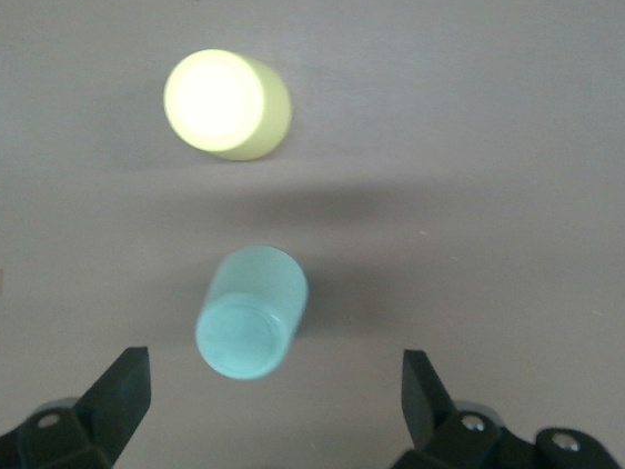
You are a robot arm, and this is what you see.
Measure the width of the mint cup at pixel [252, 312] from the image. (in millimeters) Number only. 62
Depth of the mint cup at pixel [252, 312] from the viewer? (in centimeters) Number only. 25.5
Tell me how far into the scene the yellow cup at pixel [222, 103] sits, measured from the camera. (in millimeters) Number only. 240
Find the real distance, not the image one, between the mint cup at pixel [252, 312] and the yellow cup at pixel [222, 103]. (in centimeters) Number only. 12.2
